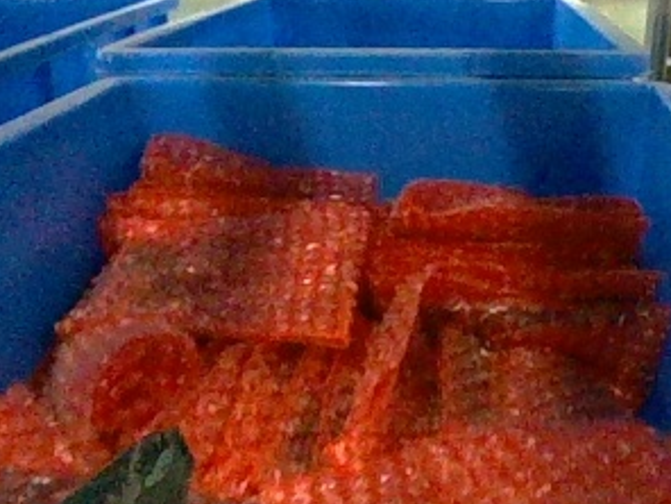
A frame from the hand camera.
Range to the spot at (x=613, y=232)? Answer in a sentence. The camera sees the spot at (x=613, y=232) at a depth of 46.4 centimeters.
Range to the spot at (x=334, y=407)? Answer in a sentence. The camera sees the spot at (x=334, y=407) at a depth of 38.6 centimeters.
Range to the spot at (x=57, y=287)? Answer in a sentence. The camera sees the spot at (x=57, y=287) at a depth of 47.9 centimeters.
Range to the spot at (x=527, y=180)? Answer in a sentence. The camera sees the spot at (x=527, y=180) at a depth of 56.3 centimeters.
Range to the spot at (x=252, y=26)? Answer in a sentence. The camera sees the spot at (x=252, y=26) at a depth of 92.9 centimeters.
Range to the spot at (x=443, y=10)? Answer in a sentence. The camera sees the spot at (x=443, y=10) at a depth of 99.7 centimeters.
